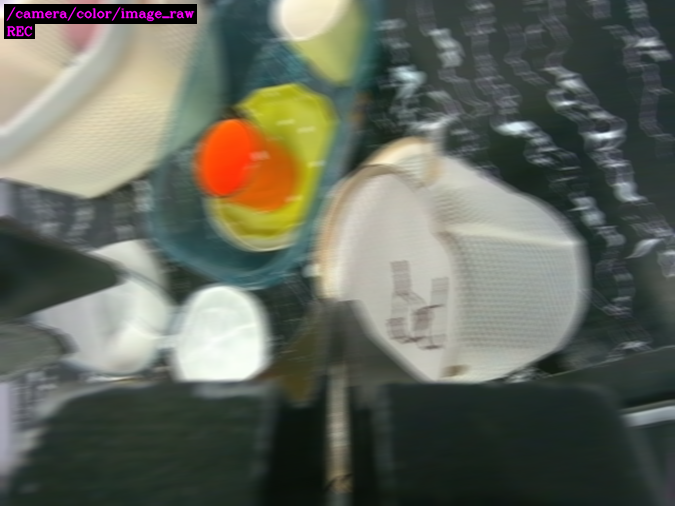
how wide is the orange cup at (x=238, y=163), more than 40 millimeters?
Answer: Yep
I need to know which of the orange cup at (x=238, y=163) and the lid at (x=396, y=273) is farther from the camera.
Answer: The orange cup
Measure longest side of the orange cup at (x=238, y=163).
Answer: Around 115 millimeters
